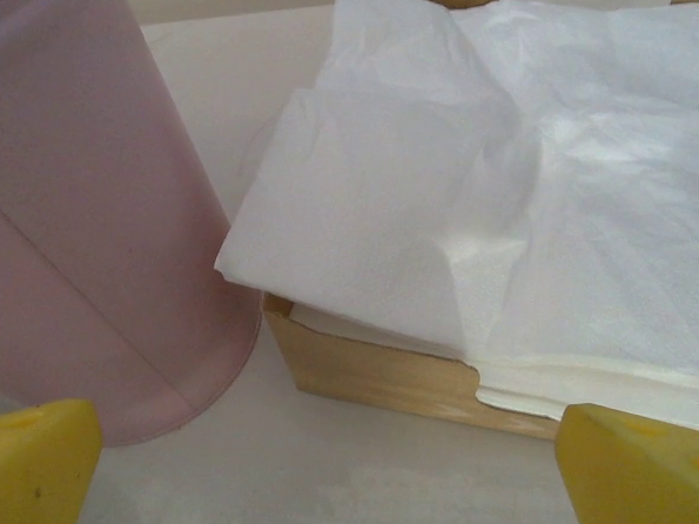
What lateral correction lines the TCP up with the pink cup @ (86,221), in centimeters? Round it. 5 cm to the left
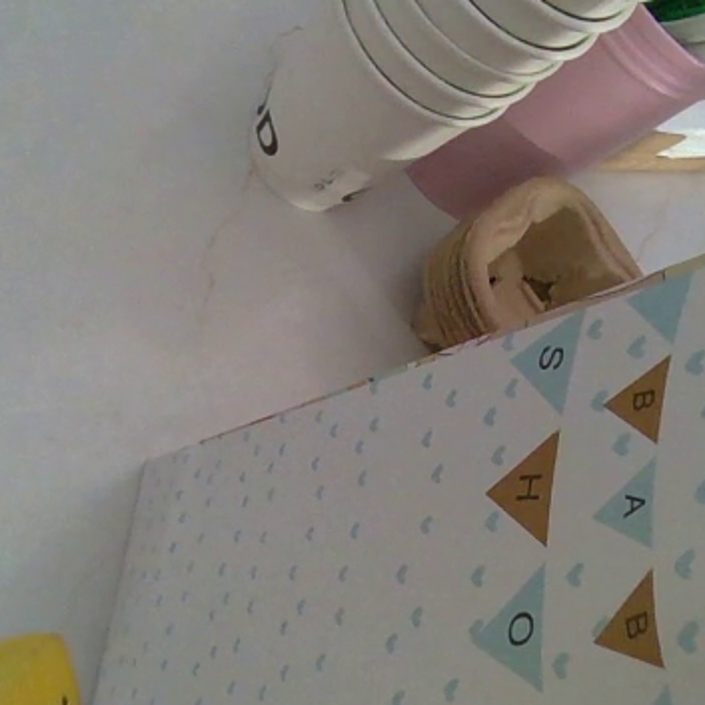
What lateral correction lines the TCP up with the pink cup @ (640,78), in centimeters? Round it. 11 cm to the right
